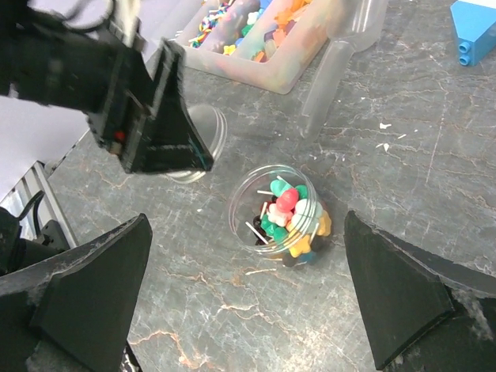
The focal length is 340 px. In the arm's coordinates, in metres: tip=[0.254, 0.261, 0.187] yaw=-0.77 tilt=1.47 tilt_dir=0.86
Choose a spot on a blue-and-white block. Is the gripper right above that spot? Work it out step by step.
Blue-and-white block: at (478, 20)
Spot straight below the gripper: (349, 305)
Error right in the picture ≈ 0.163 m
Error up in the picture ≈ 0.223 m
Picture right, in the arm's axes = (cos(yaw), sin(yaw)) = (cos(-0.77), sin(-0.77)) = (0.718, -0.696)
Picture up, in the arm's axes = (-sin(yaw), cos(yaw)) = (0.696, 0.718)
Move = error right × picture right + error up × picture up = 0.163 × (0.718, -0.696) + 0.223 × (0.696, 0.718) = (0.272, 0.047) m
New position = tip + move = (0.254, 0.261) + (0.272, 0.047) = (0.526, 0.308) m
Length of the move = √(0.272² + 0.047²) = 0.276 m
Lined up (within 0.02 m)? 0.276 ≥ 0.02, so no
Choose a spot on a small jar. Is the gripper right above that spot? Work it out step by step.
Small jar: at (252, 198)
Spot straight below the gripper: (349, 305)
Error right in the picture ≈ -0.076 m
Error up in the picture ≈ 0.110 m
Picture right, in the arm's axes = (cos(yaw), sin(yaw)) = (cos(-0.77), sin(-0.77)) = (0.718, -0.696)
Picture up, in the arm's axes = (-sin(yaw), cos(yaw)) = (0.696, 0.718)
Move = error right × picture right + error up × picture up = -0.076 × (0.718, -0.696) + 0.110 × (0.696, 0.718) = (0.022, 0.132) m
New position = tip + move = (0.254, 0.261) + (0.022, 0.132) = (0.276, 0.393) m
Length of the move = √(0.022² + 0.132²) = 0.134 m
Lined up (within 0.02 m)? 0.134 ≥ 0.02, so no
